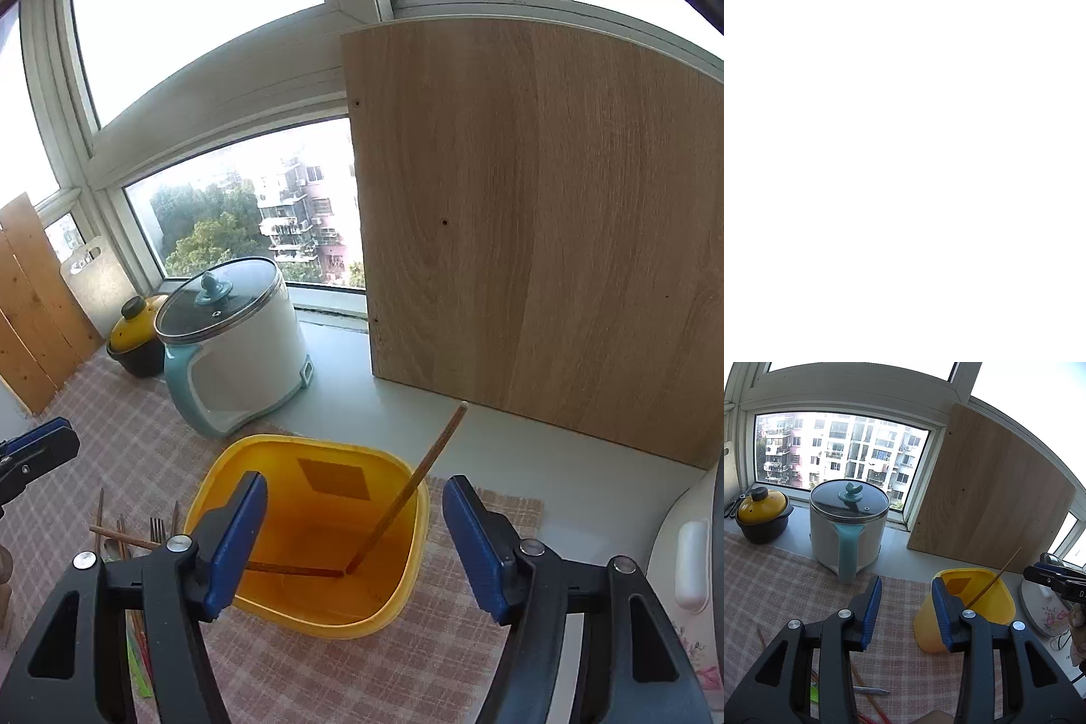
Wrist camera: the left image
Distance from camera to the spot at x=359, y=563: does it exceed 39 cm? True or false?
false
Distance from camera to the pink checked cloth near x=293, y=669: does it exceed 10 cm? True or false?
true
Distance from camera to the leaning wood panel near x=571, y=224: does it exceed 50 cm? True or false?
false
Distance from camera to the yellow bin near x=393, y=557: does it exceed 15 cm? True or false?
true
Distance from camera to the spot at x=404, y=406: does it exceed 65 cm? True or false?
false
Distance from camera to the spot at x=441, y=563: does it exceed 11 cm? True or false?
true
